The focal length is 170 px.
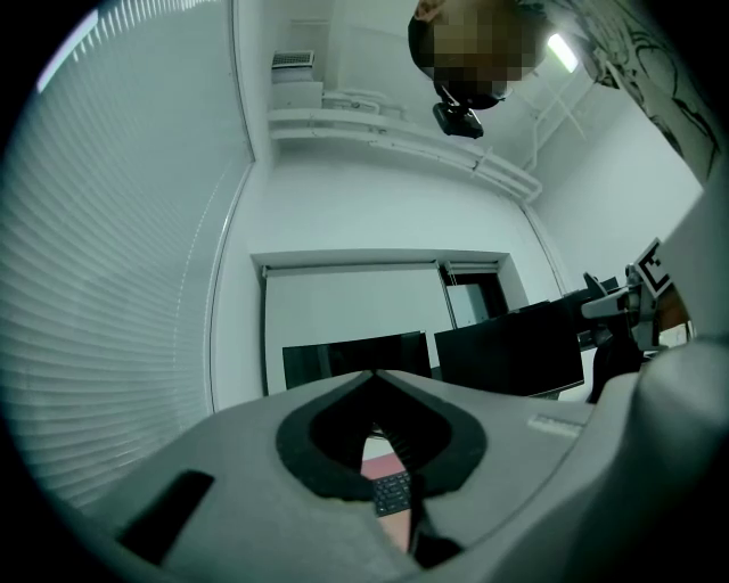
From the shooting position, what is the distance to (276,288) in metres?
0.99

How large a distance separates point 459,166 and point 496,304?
1.51 meters

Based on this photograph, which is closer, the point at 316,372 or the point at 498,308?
the point at 316,372

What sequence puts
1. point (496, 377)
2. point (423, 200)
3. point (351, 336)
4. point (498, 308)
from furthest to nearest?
1. point (498, 308)
2. point (423, 200)
3. point (351, 336)
4. point (496, 377)

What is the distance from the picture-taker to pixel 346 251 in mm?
1036

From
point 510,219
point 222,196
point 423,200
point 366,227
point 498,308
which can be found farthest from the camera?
point 510,219

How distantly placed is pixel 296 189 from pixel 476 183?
7.079 feet

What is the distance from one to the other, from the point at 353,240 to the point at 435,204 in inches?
35.26

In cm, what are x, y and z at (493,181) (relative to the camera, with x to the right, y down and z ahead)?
(154.6, -132.8, 161.9)

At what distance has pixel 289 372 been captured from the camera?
1.927ft

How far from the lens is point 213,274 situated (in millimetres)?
568

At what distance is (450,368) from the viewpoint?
60.8cm

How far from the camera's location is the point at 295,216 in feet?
3.42

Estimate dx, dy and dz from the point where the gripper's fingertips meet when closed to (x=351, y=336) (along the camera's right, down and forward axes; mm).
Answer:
(-103, 223, 881)

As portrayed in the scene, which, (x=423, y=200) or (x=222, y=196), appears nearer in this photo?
(x=222, y=196)

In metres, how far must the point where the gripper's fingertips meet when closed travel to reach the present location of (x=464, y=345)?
0.64

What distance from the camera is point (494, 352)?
0.53 m

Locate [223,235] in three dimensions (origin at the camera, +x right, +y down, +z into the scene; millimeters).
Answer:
(-656, -250, 633)

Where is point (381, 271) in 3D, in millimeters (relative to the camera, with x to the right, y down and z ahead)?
(94, -127, 1185)

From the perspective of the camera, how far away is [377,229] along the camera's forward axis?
1.13 meters

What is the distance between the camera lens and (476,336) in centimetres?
58.4

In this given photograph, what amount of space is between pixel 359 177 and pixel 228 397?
66.70 inches

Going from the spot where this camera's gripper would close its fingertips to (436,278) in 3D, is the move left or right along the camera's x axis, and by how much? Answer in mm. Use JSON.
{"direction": "right", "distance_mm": 525}

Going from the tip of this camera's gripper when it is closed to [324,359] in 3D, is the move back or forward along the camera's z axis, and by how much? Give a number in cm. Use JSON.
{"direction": "forward", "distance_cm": 51.9}

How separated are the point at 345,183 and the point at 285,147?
2.859 feet

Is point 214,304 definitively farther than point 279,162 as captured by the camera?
No

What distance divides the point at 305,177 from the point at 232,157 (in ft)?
2.19
